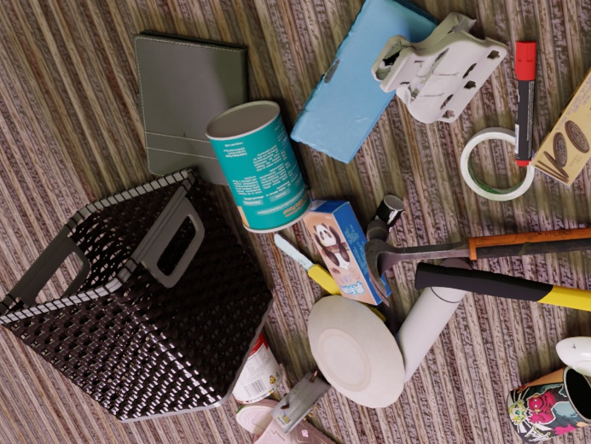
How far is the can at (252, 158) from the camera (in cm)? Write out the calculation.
Opposite edges: (239, 104), (282, 229)
Real span parallel to the image plane ≈ 17.4 cm
Apparent span = √((282 − 239)² + (229 − 104)²) = 132 px
Focal length ≈ 780 px
Depth = focal length × real span ÷ apparent span = 780 × 17.4 ÷ 132 = 102.8 cm
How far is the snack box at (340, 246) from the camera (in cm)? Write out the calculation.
Opposite edges: (319, 199), (372, 304)
Real span parallel to the image plane ≈ 16.3 cm
Apparent span = √((372 − 319)² + (304 − 199)²) = 118 px
Depth = focal length × real span ÷ apparent span = 780 × 16.3 ÷ 118 = 107.7 cm
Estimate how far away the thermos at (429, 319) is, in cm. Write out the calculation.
Opposite edges: (463, 258), (405, 381)
Real span parallel to the image plane ≈ 19.3 cm
Apparent span = √((463 − 405)² + (381 − 258)²) = 136 px
Depth = focal length × real span ÷ apparent span = 780 × 19.3 ÷ 136 = 110.7 cm
